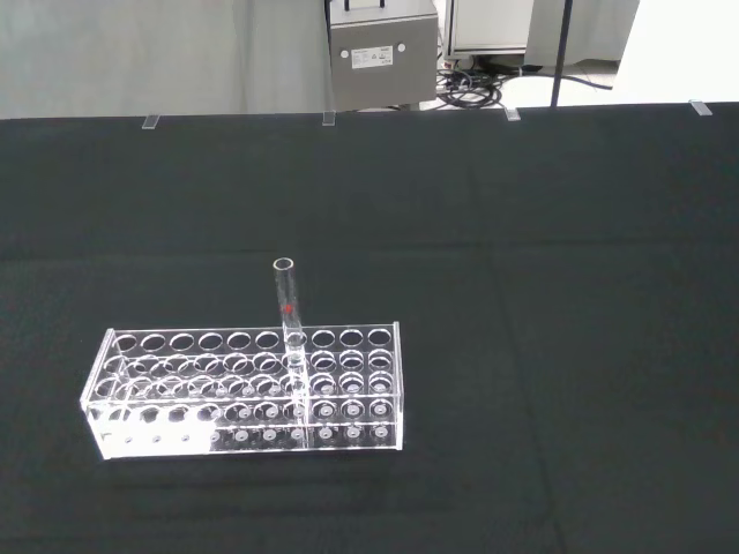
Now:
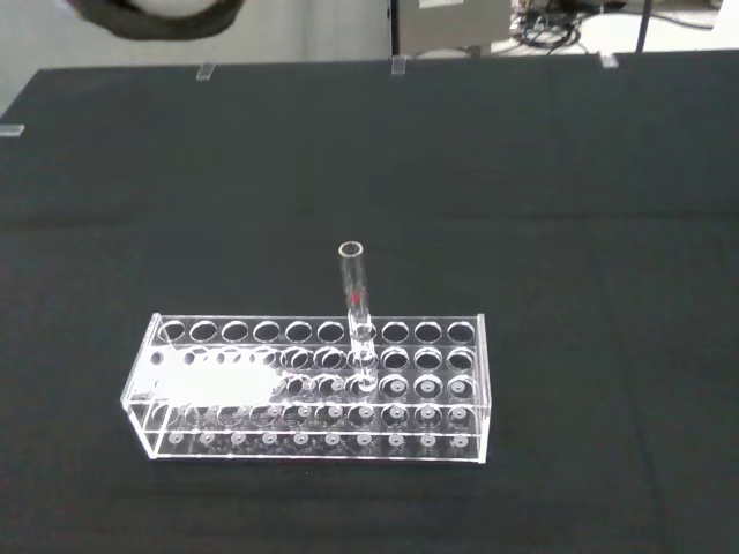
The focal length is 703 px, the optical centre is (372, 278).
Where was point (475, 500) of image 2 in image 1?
[393, 480]
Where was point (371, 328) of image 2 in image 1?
[302, 335]
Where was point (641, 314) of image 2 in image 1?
[536, 324]
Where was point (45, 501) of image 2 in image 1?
[7, 498]
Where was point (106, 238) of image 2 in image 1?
[59, 270]
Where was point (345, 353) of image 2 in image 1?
[280, 358]
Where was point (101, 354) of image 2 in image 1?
[56, 371]
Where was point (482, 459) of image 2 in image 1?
[399, 446]
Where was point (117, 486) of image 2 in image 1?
[73, 483]
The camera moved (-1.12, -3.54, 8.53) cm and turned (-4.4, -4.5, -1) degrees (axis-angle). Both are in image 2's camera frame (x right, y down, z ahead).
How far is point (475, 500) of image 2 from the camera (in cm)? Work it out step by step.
In image 1: (393, 480)
Lens distortion: small
With the camera's turn undone = (393, 480) rotated by (4.4, 4.5, 1) degrees = (445, 424)
Parallax in y = 424 - 500 = -76 px
Pixels from centre = 424 - 278 = 146 px
Depth = (focal length * move down - pixels from centre * move ahead) / parallax = (703 * (-3.54) - 146 * 8.53) / (-76) = (-2488.62 - 1245.38) / (-76) = -3734 / (-76) = 49.1 cm
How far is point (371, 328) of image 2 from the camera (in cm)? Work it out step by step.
In image 1: (302, 335)
Lens distortion: small
With the camera's turn undone = (302, 335) rotated by (4.4, 4.5, 1) degrees = (357, 280)
Parallax in y = 280 - 328 = -48 px
Pixels from centre = 280 - 278 = 2 px
Depth = (focal length * move down - pixels from centre * move ahead) / parallax = (703 * (-3.54) - 2 * 8.53) / (-48) = (-2488.62 - 17.06) / (-48) = -2505.68 / (-48) = 52.2 cm
